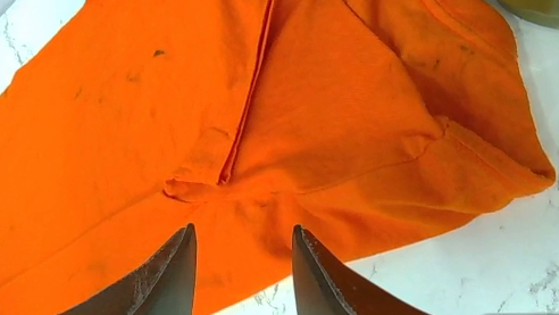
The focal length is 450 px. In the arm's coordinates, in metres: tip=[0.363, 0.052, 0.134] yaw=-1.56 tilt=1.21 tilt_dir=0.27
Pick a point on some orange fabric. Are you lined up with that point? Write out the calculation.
Orange fabric: pixel (267, 68)
Going straight down, the gripper lands at: (358, 259)
Offset right in the picture ≈ -0.051 m
Offset up in the picture ≈ 0.126 m
Picture right, in the arm's axes = (cos(yaw), sin(yaw)) = (cos(-1.56), sin(-1.56)) = (0.011, -1.000)
Picture up, in the arm's axes = (-sin(yaw), cos(yaw)) = (1.000, 0.011)
Move = offset right · picture right + offset up · picture up = -0.051 · (0.011, -1.000) + 0.126 · (1.000, 0.011) = (0.125, 0.052) m
Target = tip + move = (0.363, 0.052) + (0.125, 0.052) = (0.488, 0.104) m
Distance to move = √(0.125² + 0.052²) = 0.135 m
Lined up (within 0.02 m)? 0.135 ≥ 0.02, so no
